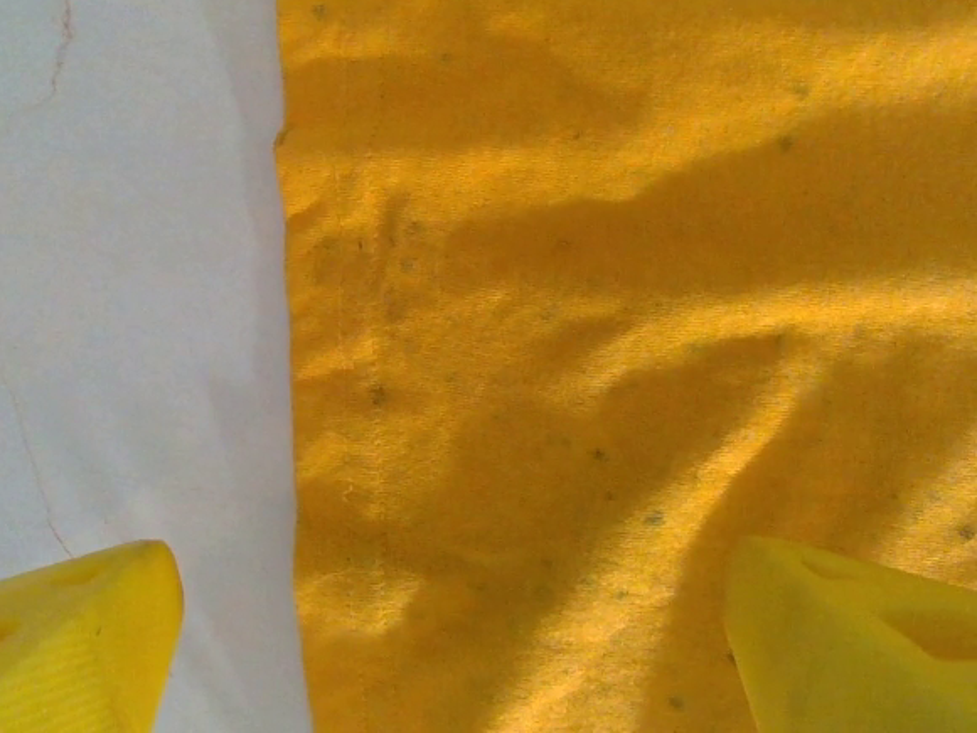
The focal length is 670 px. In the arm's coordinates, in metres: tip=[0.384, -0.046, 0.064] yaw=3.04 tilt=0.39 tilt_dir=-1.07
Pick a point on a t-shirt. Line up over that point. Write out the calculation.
T-shirt: pixel (624, 312)
Spot straight below the gripper: (496, 475)
Error right in the picture ≈ 0.024 m
Error up in the picture ≈ 0.034 m
Picture right, in the arm's axes = (cos(yaw), sin(yaw)) = (cos(3.04), sin(3.04)) = (-0.995, 0.101)
Picture up, in the arm's axes = (-sin(yaw), cos(yaw)) = (-0.101, -0.995)
Move = error right × picture right + error up × picture up = 0.024 × (-0.995, 0.101) + 0.034 × (-0.101, -0.995) = (-0.027, -0.031) m
Target = tip + move = (0.384, -0.046) + (-0.027, -0.031) = (0.357, -0.077) m
Length of the move = √((-0.027)² + (-0.031)²) = 0.041 m
Lined up before the move (within 0.02 m)? 0.041 ≥ 0.02, so no
